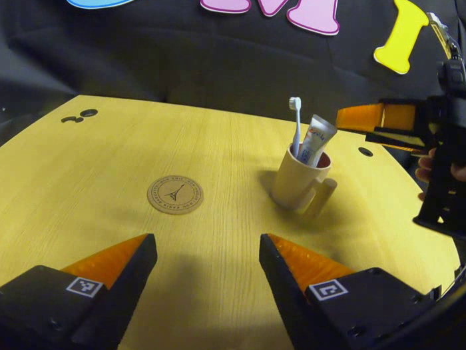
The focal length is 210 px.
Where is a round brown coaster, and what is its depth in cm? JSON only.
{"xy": [175, 193], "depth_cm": 33.4}
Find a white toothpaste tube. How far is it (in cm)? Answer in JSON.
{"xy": [323, 130], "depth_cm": 25.3}
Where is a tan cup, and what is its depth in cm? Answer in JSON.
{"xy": [302, 188], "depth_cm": 29.7}
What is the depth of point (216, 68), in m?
0.53
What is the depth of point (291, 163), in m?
0.29
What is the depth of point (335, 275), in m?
0.08
